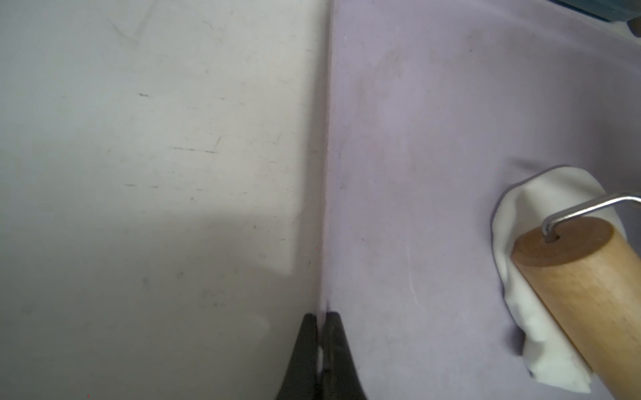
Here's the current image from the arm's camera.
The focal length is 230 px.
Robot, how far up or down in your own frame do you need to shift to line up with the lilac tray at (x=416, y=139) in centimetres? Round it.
up by 6 centimetres

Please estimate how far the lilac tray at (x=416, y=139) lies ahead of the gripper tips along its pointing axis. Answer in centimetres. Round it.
5 centimetres

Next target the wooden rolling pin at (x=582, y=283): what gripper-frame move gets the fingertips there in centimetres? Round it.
right by 11 centimetres, up by 1 centimetre, forward by 1 centimetre

